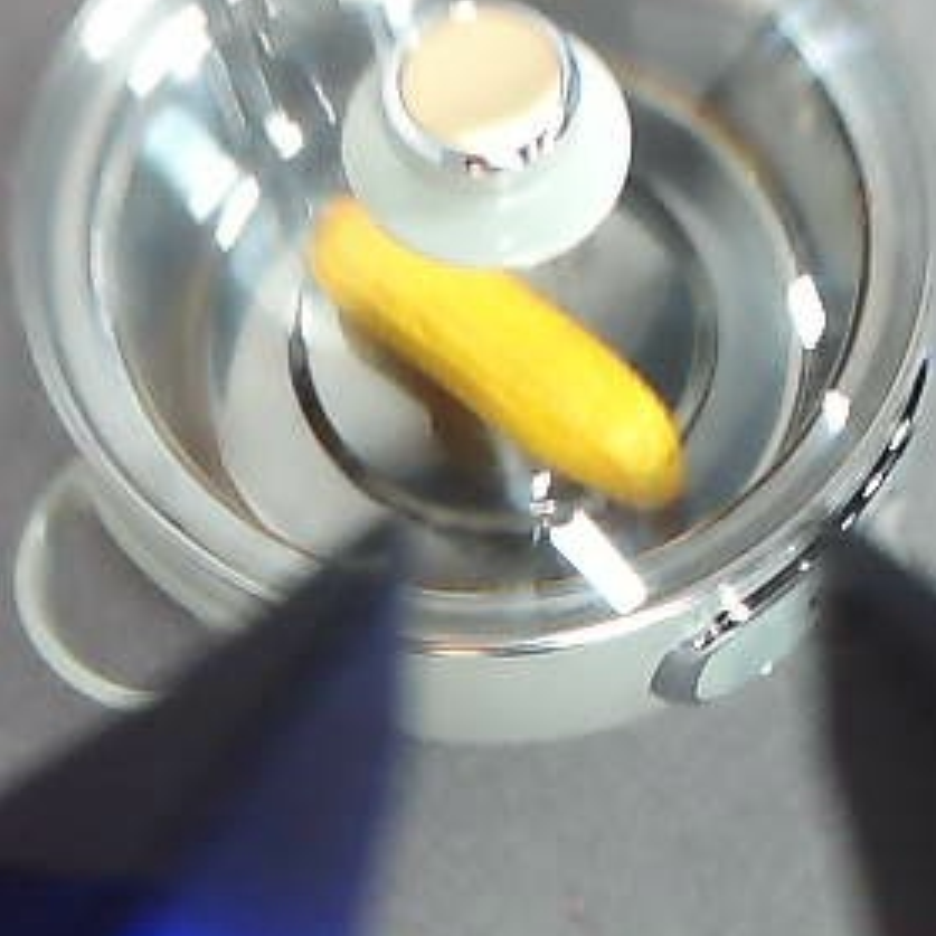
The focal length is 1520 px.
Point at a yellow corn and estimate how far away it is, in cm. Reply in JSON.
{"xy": [474, 333], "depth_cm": 42.7}
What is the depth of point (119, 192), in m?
0.417
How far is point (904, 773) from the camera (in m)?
0.093
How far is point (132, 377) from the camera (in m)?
0.389
